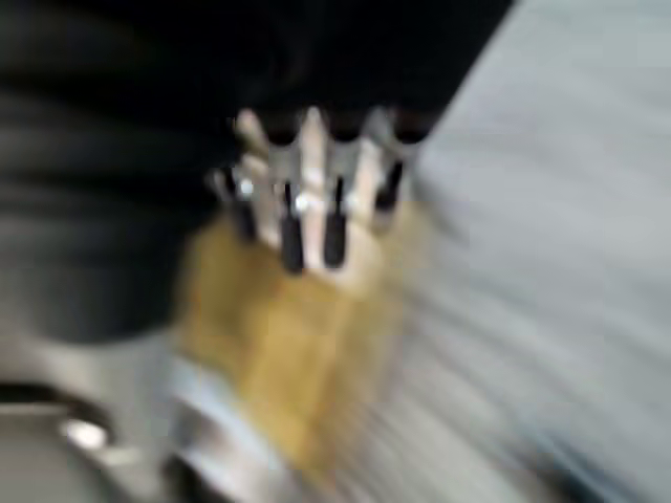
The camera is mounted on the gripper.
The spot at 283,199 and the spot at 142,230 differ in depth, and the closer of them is the spot at 142,230.
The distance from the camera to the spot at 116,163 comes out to 8.4 cm.
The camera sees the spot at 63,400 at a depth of 17.6 cm.
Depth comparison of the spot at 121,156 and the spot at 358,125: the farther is the spot at 358,125.
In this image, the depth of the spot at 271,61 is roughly 6.3 cm.
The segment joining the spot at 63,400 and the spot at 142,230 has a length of 13.6 cm.
